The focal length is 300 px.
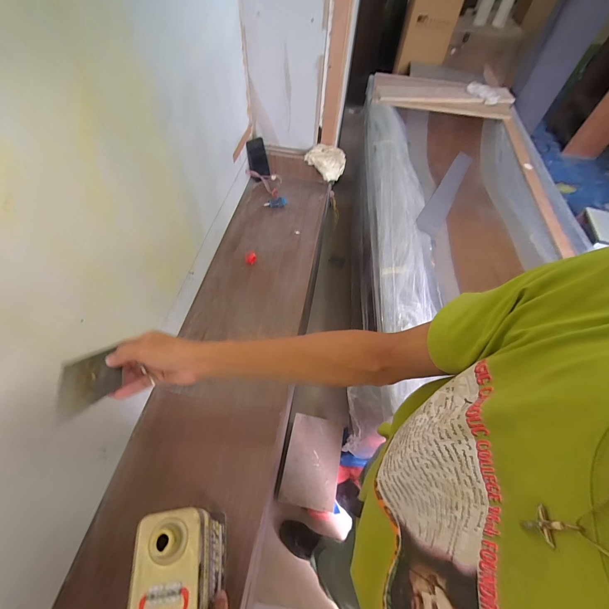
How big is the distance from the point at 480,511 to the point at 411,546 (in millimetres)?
119

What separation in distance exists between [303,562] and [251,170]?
4.908ft

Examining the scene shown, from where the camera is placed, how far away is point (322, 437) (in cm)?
115.4

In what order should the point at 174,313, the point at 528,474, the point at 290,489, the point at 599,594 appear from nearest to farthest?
1. the point at 599,594
2. the point at 528,474
3. the point at 174,313
4. the point at 290,489

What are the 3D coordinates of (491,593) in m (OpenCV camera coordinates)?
(0.116, 0.180, 0.189)

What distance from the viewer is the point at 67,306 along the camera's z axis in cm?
65.1

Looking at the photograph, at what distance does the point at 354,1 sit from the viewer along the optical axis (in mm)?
791

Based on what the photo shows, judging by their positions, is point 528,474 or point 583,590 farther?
point 528,474

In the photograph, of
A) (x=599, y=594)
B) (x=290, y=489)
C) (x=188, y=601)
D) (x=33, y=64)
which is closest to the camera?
(x=599, y=594)

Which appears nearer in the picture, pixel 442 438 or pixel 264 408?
pixel 442 438

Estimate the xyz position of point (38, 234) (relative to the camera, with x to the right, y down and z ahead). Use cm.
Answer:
(-53.9, -14.2, 61.7)

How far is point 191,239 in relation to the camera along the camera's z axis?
34.48 inches

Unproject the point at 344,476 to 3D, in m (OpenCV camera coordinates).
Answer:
(0.152, 0.652, 1.157)

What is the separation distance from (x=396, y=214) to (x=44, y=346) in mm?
1095

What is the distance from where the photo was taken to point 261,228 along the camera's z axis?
1.077m

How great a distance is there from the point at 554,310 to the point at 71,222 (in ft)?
2.742

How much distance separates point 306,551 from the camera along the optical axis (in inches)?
42.53

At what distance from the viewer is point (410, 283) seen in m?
0.943

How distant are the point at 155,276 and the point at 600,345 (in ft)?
2.789

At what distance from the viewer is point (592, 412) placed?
0.543ft

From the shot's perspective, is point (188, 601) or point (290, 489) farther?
point (290, 489)

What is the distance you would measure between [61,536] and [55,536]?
12 mm

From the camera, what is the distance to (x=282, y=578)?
1.075 metres
